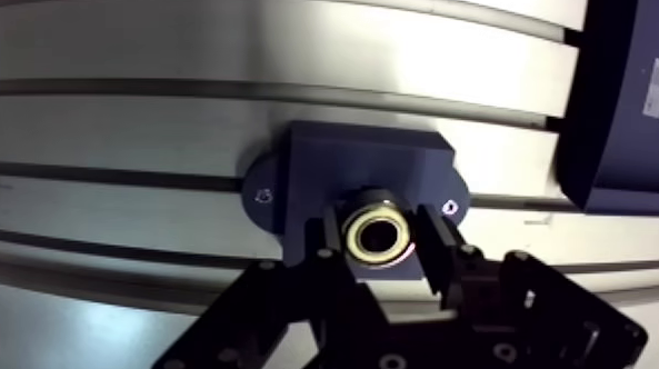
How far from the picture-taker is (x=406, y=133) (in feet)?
0.66

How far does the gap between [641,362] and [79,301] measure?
1.641ft

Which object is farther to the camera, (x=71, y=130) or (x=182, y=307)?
(x=182, y=307)

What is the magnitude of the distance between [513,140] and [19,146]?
10.87 inches

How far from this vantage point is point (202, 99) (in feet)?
0.64

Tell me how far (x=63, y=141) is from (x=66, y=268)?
0.296 ft

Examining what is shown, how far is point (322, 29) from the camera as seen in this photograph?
184 millimetres

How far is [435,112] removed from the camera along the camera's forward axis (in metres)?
0.21

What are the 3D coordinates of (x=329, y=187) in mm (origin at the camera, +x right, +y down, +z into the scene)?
(0, 1, 191)

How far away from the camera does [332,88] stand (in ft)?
0.66

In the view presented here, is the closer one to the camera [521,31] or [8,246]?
[521,31]

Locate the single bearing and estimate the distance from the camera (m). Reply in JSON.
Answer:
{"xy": [376, 235], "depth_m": 0.180}

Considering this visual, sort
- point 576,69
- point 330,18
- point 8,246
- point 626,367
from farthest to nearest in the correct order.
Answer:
point 8,246, point 576,69, point 330,18, point 626,367

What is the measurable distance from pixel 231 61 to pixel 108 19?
0.07m

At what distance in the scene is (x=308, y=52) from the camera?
0.619ft

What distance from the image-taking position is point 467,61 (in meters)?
0.20

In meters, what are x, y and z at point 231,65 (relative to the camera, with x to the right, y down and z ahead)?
(-0.045, -0.055, 0.188)

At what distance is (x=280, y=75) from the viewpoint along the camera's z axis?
0.630 ft
